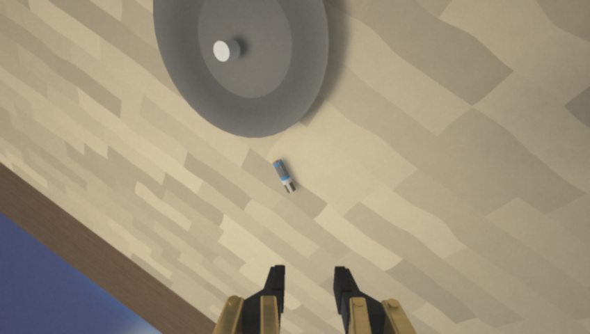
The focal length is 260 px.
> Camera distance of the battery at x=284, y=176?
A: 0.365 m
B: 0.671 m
A
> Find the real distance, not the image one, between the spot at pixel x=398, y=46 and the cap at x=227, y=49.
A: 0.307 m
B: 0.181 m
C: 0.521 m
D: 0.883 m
B
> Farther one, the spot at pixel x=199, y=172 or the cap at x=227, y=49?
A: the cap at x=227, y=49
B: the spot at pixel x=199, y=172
B
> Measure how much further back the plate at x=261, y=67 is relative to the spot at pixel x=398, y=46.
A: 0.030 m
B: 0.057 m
B
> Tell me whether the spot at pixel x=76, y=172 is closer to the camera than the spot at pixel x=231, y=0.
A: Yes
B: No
B
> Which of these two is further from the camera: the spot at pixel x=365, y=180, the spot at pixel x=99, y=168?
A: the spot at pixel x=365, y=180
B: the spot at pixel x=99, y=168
B
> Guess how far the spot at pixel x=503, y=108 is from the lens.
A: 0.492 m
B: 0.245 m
B
